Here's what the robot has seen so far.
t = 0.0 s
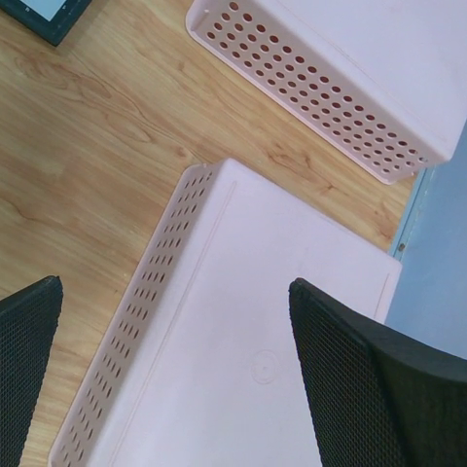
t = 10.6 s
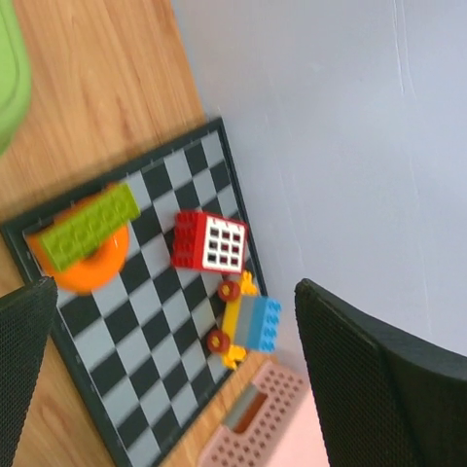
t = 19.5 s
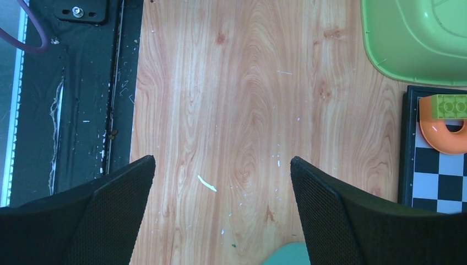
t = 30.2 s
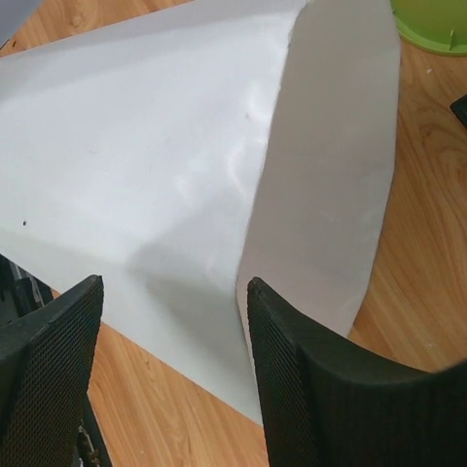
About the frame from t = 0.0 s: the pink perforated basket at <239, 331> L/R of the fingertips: right
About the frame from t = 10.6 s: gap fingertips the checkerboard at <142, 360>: 31.2 centimetres
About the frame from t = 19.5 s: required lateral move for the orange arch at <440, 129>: right
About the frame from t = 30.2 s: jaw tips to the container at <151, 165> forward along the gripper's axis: 3.6 centimetres
